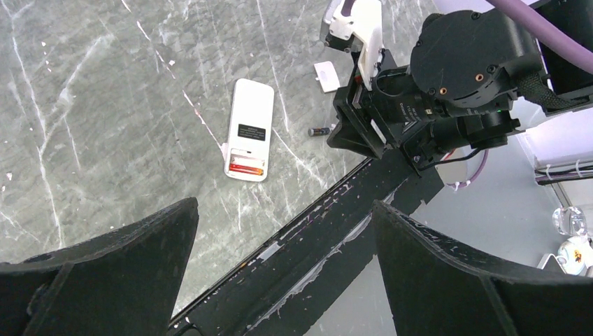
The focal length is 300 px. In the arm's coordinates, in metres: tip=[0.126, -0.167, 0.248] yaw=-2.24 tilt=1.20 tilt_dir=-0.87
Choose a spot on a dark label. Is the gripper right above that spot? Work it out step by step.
Dark label: at (249, 132)
Going straight down, the gripper lands at: (198, 230)
Offset right in the image ≈ 0.050 m
Offset up in the image ≈ 0.124 m
Image right, in the arm's axes = (cos(yaw), sin(yaw)) = (cos(-2.24), sin(-2.24)) = (-0.620, -0.784)
Image up, in the arm's axes = (-sin(yaw), cos(yaw)) = (0.784, -0.620)
Move = offset right × image right + offset up × image up = 0.050 × (-0.620, -0.784) + 0.124 × (0.784, -0.620) = (0.066, -0.116) m
Goal = tip + move = (0.126, -0.167) + (0.066, -0.116) = (0.192, -0.283) m
Length of the move = √(0.066² + (-0.116)²) = 0.133 m
Lined up (within 0.02 m)? 0.133 ≥ 0.02, so no
